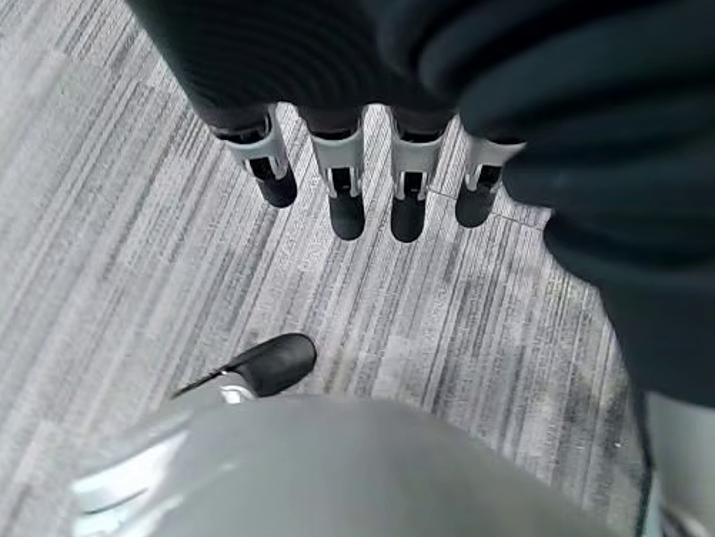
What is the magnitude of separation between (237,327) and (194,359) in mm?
57

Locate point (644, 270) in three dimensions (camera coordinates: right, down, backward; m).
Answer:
(0.040, 0.000, -0.059)

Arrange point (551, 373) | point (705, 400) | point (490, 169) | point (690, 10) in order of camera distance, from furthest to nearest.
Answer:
point (551, 373) → point (490, 169) → point (705, 400) → point (690, 10)

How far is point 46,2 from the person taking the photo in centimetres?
62.9

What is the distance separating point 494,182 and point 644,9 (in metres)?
0.089

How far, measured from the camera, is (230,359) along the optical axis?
0.518m

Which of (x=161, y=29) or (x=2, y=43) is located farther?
(x=2, y=43)

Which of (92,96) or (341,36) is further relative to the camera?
(92,96)

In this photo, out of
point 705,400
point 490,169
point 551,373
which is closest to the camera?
point 705,400

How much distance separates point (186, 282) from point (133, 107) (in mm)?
242

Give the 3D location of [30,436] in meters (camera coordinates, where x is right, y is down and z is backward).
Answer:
(-0.337, 0.174, -0.475)

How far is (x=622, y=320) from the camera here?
0.224 feet

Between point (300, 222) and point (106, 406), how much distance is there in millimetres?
298

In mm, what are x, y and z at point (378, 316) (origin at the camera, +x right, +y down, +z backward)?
(28, 61, -555)

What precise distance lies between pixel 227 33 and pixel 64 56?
2.239 ft

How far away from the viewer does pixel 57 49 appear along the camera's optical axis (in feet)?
2.001

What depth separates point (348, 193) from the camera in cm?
16.2

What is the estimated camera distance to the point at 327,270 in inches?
22.19

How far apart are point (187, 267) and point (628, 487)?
2.017ft

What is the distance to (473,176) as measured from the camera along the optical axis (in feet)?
0.428

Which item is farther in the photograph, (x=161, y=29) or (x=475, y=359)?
(x=475, y=359)

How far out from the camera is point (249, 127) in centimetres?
11.0

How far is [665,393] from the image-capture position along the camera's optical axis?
73mm
